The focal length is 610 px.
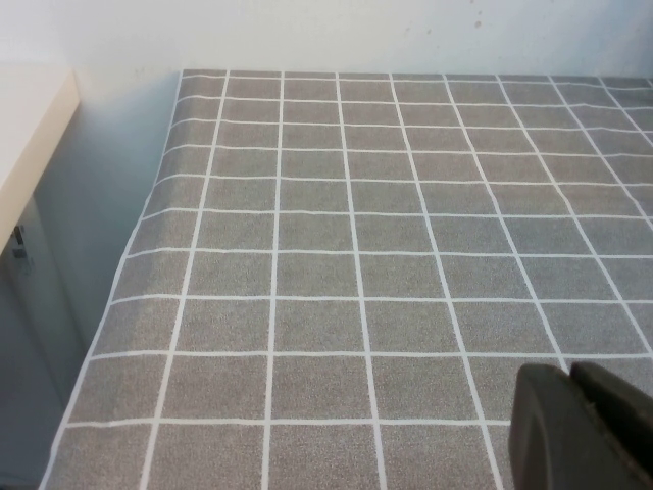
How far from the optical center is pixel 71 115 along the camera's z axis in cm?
58.4

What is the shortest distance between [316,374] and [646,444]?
232mm

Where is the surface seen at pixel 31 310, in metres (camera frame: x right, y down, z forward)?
(-0.306, 0.061, 0.654)

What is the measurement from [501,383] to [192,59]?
0.402 m

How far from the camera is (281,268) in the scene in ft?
1.204

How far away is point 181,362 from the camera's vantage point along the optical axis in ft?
1.019

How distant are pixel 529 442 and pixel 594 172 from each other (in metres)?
0.408

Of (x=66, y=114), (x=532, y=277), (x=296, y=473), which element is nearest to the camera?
(x=296, y=473)

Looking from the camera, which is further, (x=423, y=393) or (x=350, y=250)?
(x=350, y=250)

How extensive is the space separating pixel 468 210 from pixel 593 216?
3.25 inches

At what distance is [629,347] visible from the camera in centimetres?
32.8

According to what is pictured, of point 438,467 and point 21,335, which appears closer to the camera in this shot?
point 438,467

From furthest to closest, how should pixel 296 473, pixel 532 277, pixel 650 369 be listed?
pixel 532 277 → pixel 650 369 → pixel 296 473

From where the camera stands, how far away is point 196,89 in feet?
1.758

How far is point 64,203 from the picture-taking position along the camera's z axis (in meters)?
0.648

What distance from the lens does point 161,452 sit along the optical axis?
273 millimetres

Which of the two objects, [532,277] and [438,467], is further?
[532,277]

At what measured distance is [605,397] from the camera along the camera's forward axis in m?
0.095

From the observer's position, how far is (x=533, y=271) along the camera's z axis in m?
0.374

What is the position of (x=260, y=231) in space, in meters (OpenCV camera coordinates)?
(-0.039, -0.014, 0.393)

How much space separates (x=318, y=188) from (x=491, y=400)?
0.196 metres

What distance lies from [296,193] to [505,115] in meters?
0.214

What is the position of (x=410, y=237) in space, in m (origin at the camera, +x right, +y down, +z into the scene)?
(0.057, -0.010, 0.396)
